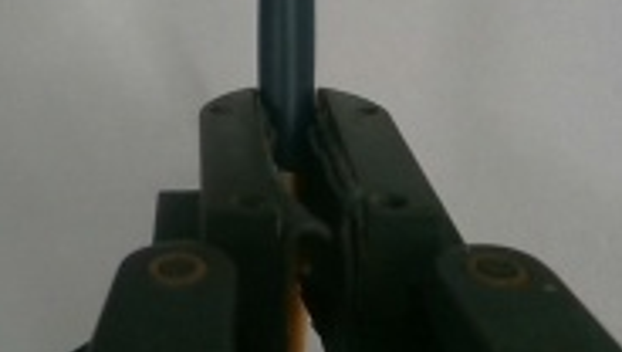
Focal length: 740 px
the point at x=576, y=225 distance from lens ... 6.3 inches
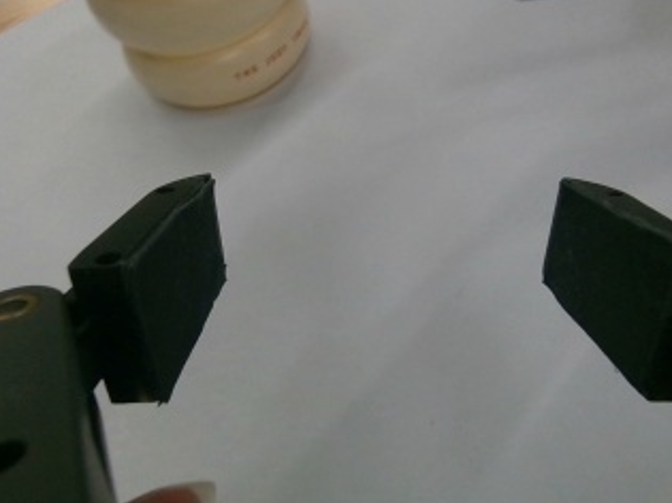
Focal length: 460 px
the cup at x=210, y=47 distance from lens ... 8.5 inches
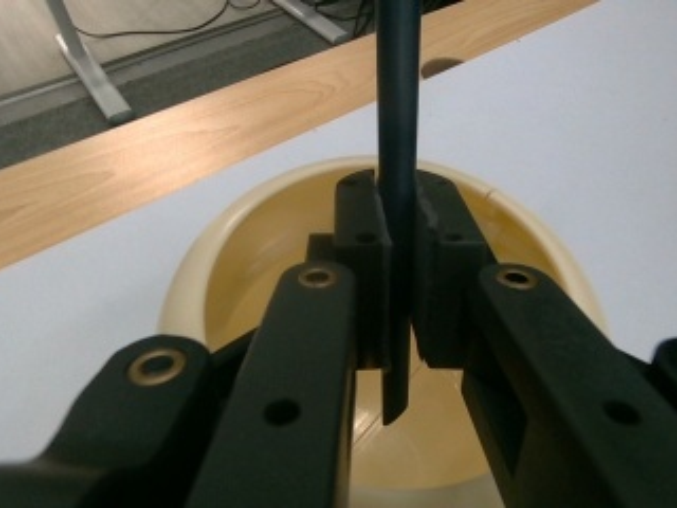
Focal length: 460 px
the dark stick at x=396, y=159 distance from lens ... 3.8 inches
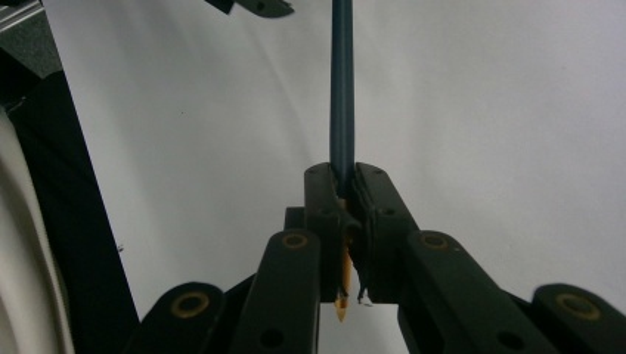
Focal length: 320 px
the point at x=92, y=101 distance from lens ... 7.1 inches
